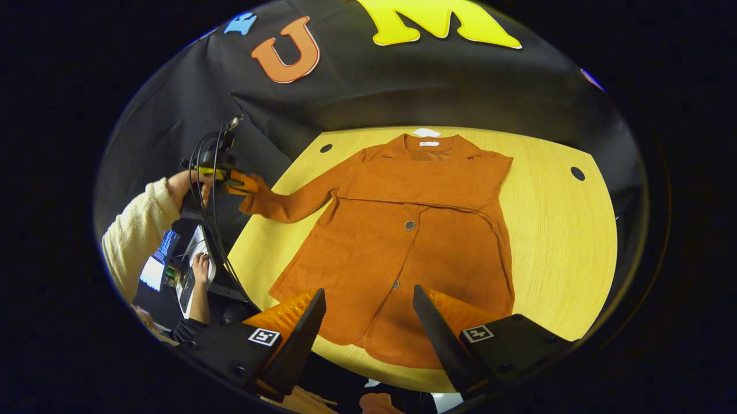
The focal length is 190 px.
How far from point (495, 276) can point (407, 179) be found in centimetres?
29.1

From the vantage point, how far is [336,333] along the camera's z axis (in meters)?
0.26

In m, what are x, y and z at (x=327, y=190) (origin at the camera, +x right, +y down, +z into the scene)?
(-0.115, -0.068, 0.494)

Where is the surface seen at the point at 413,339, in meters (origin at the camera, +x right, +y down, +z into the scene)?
(0.068, 0.224, 0.215)

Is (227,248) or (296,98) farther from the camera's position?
(227,248)

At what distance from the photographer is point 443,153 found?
0.43 m

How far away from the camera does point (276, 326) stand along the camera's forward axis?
0.250 feet

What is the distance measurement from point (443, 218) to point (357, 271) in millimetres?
196

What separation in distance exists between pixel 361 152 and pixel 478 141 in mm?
357

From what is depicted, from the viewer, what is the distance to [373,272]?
0.31 meters

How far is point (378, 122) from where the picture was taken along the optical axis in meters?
0.60

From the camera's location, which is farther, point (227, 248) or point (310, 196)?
point (227, 248)

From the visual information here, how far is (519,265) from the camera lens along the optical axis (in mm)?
223

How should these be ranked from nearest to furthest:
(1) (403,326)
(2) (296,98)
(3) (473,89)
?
(1) (403,326) → (3) (473,89) → (2) (296,98)

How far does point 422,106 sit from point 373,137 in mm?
216

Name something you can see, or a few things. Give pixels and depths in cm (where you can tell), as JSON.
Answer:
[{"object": "sleeve", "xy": [293, 201], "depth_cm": 52.7}, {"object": "orange garment", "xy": [403, 241], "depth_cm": 32.6}, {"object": "yellow worktop", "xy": [564, 230]}]

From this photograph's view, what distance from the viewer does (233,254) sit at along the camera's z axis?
0.50 metres

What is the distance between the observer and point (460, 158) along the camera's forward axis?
0.40 meters
